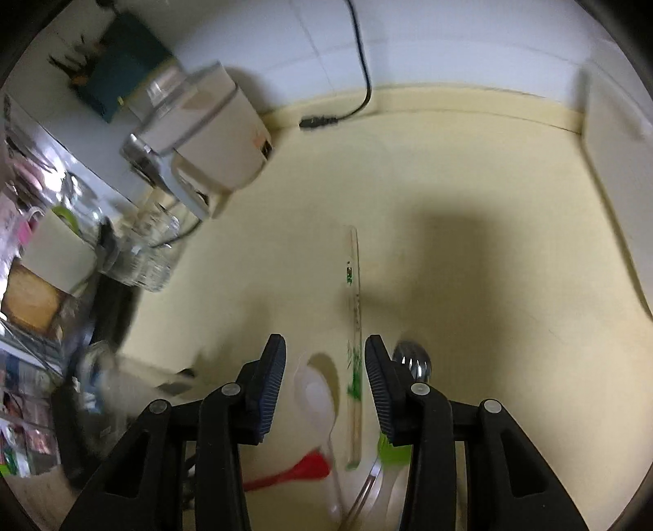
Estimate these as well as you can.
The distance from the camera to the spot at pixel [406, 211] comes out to 22.9 cm.
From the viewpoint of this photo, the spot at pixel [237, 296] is 26.6 cm away.
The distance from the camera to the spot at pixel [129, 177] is 39.7 cm.
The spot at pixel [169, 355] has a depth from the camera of 27.5 cm.
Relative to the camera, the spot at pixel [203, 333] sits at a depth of 26.6 cm.
